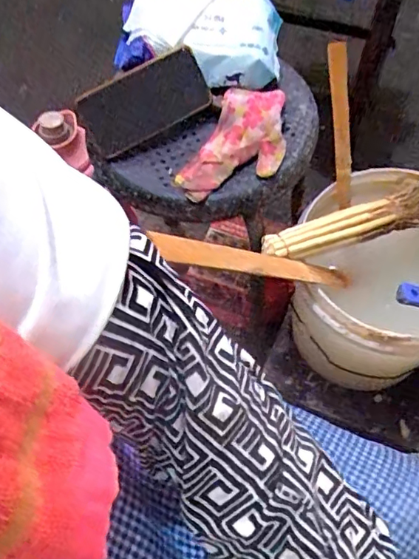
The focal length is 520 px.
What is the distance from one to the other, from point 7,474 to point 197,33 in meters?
0.64

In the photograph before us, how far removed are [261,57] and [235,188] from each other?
0.629 feet

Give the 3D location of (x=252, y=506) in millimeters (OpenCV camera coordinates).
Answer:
(23, 122, 271)

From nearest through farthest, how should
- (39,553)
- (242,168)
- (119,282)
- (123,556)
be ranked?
(39,553), (119,282), (123,556), (242,168)

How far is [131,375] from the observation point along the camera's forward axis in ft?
0.81

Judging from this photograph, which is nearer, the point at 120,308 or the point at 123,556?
the point at 120,308

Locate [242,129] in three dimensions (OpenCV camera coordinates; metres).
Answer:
(0.041, -0.183, 0.651)

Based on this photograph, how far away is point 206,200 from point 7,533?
0.48 meters

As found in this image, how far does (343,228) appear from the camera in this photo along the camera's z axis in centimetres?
63.4

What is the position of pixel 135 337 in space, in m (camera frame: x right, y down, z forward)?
(-0.035, 0.027, 0.241)

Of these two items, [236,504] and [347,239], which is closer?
[236,504]

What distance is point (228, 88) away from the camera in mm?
681

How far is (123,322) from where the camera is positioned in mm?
236

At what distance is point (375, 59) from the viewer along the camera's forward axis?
3.758ft

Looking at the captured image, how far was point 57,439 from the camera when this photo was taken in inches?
7.49

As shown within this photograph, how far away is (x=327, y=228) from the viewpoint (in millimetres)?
638

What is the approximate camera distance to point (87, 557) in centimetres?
18.5

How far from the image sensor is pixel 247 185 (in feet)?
2.00

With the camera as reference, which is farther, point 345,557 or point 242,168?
point 242,168

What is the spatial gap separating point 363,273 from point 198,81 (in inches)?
13.52

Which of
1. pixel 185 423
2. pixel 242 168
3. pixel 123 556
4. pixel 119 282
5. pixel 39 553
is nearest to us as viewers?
pixel 39 553

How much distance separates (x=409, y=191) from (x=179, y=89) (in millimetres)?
315

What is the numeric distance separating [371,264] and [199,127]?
298 mm
